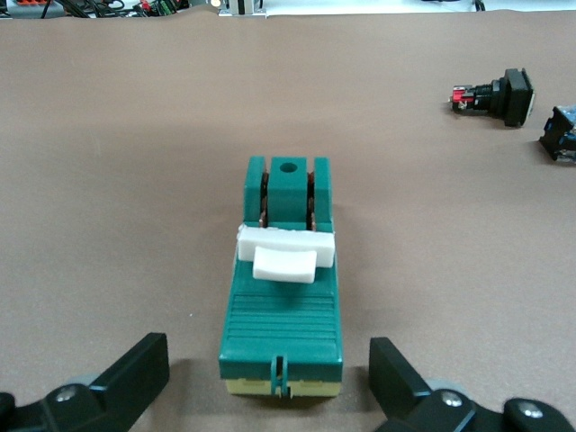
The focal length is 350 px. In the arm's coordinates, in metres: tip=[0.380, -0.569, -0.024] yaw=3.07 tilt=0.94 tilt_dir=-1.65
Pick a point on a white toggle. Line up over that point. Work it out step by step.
White toggle: at (284, 254)
Spot straight below the gripper: (268, 351)
Error right in the picture: about 0.008 m
Error up in the picture: about 0.010 m
Picture right, in the arm's axes = (cos(yaw), sin(yaw)) = (cos(3.07), sin(3.07)) = (-0.997, 0.072)
Picture up, in the arm's axes = (-sin(yaw), cos(yaw)) = (-0.072, -0.997)
Move = error right * picture right + error up * picture up = 0.008 * (-0.997, 0.072) + 0.010 * (-0.072, -0.997) = (-0.009, -0.009) m
New position = tip + move = (0.380, -0.569) + (-0.009, -0.009) = (0.371, -0.578) m
Distance to move = sqrt((-0.009)^2 + (-0.009)^2) = 0.013 m
Lined up already (within 0.02 m)? 0.013 < 0.02, so yes
